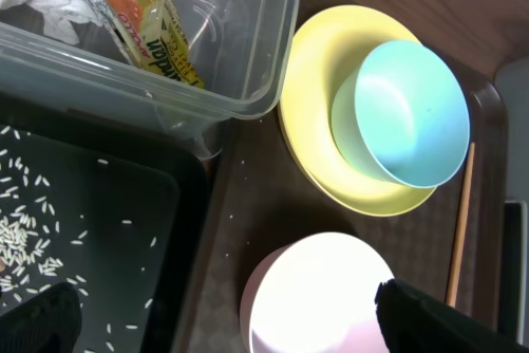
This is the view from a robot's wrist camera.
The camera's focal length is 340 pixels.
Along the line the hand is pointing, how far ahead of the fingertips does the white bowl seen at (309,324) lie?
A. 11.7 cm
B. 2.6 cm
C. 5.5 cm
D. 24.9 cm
A.
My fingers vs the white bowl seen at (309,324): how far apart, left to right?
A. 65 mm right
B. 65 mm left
A.
